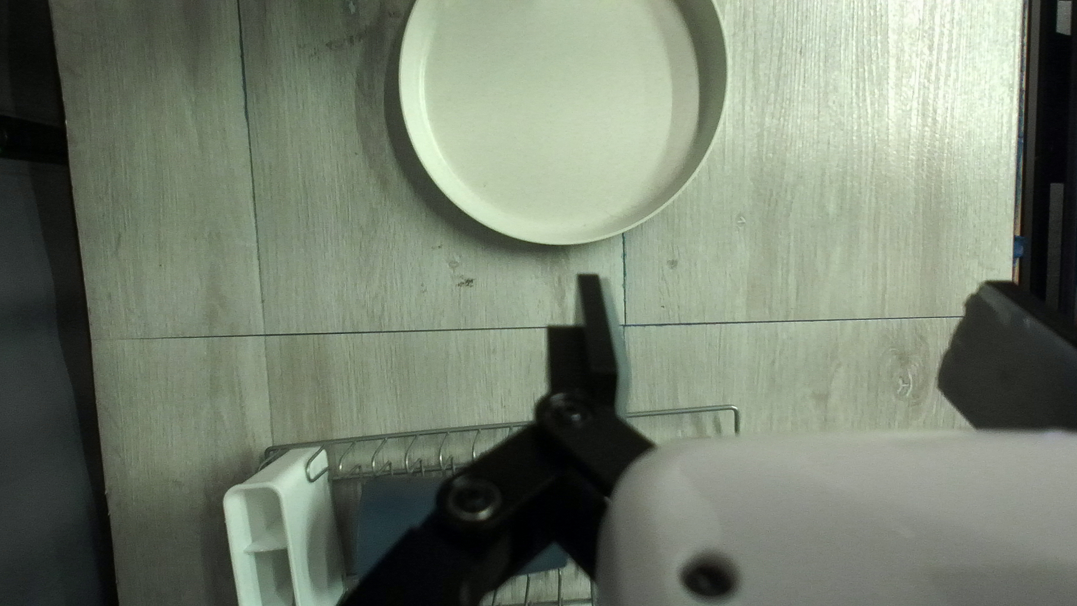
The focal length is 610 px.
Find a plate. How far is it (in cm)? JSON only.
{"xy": [567, 113], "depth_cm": 48.0}
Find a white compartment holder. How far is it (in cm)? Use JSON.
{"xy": [308, 534], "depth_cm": 46.8}
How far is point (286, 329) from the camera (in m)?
0.514
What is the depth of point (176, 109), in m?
0.499
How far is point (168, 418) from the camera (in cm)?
52.7
